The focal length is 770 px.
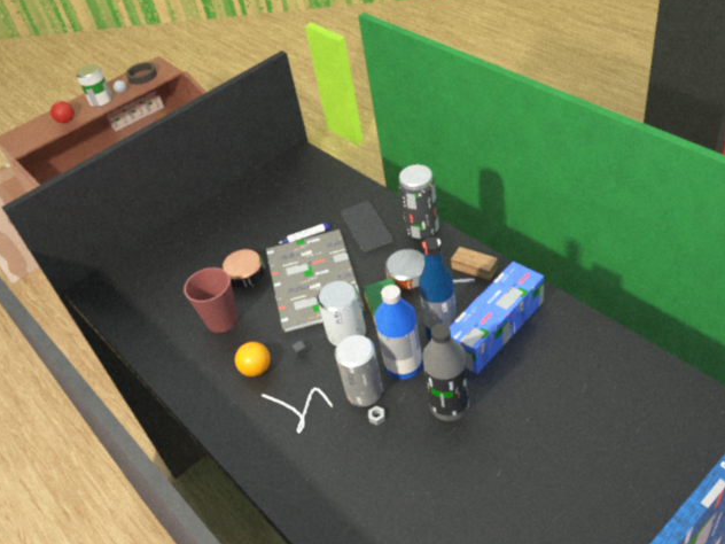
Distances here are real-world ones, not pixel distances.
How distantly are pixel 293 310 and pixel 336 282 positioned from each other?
148 mm

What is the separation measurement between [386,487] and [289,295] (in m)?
0.469

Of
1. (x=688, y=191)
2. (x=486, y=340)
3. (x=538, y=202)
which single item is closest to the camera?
(x=486, y=340)

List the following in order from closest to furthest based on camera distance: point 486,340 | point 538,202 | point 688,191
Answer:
point 486,340 → point 688,191 → point 538,202

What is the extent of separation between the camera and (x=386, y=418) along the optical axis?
4.311ft

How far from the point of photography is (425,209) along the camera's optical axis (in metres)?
1.550

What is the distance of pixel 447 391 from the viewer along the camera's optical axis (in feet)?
4.043

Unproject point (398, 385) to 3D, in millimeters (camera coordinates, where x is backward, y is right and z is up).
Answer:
(-1359, 64, -200)

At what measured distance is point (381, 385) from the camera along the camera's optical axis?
1.335 meters

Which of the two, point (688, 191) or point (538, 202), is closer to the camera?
point (688, 191)

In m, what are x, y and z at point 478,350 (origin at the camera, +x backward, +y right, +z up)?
(-1.311, 0.200, -0.135)

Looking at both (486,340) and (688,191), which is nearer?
(486,340)

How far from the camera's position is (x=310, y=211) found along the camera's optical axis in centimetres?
172.8

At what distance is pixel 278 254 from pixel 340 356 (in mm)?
427

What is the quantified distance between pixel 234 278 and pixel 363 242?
0.277 meters

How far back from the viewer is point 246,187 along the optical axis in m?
1.826

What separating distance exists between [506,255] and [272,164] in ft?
2.116

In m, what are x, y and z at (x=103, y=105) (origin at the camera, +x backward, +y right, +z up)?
(-2.376, -0.798, 0.515)

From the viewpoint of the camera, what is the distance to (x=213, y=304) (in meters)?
1.441

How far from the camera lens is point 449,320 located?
4.480ft

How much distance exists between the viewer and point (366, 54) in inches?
76.85

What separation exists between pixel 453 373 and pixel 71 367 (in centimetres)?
58.8
